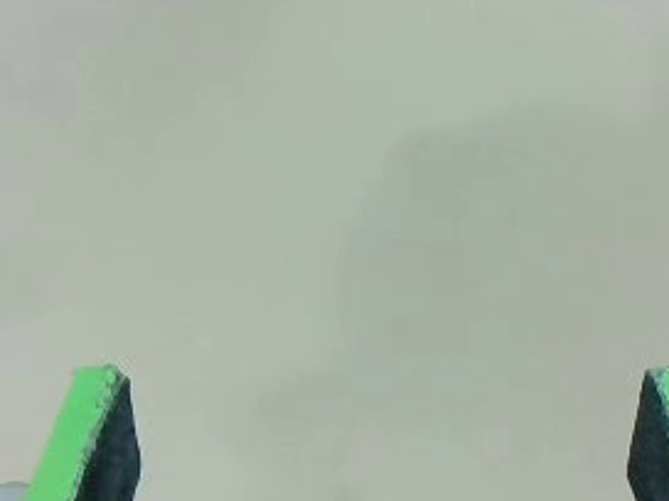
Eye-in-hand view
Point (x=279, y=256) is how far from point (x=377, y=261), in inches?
1.3 in or so.

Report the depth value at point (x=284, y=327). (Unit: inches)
It's about 11.8 in away.

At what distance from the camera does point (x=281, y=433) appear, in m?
That's 0.312 m.

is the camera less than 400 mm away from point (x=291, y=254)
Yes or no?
yes

